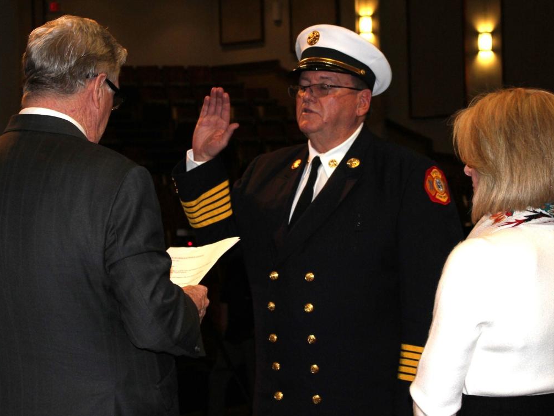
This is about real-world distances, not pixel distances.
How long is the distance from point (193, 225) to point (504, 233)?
3.51 feet

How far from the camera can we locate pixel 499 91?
5.10ft

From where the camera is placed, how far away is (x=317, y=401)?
1.88m

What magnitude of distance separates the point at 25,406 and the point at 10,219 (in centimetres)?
38

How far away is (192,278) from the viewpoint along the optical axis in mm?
1674

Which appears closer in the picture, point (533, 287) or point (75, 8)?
point (533, 287)

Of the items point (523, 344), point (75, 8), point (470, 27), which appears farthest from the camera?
point (75, 8)

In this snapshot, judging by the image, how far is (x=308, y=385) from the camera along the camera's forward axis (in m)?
1.90

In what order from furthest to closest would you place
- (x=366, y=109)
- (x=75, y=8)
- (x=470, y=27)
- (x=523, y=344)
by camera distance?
(x=75, y=8)
(x=470, y=27)
(x=366, y=109)
(x=523, y=344)

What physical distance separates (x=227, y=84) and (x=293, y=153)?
10.1 meters

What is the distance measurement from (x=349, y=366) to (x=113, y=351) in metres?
0.70

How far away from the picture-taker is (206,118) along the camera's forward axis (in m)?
2.13

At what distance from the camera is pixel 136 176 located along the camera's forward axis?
4.65ft

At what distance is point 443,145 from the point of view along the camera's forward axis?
1072 centimetres

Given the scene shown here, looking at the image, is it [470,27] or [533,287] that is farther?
[470,27]

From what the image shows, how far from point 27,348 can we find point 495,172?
101 centimetres

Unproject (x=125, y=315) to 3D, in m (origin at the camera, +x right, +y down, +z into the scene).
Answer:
(-0.30, 0.21, 1.42)

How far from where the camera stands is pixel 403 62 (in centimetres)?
1122

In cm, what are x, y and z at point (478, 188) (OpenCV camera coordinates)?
(42, -4, 151)

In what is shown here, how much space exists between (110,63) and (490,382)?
40.1 inches

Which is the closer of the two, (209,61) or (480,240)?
(480,240)

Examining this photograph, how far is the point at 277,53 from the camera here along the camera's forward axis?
12781mm

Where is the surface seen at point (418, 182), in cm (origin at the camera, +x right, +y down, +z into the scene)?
(38, -7, 192)
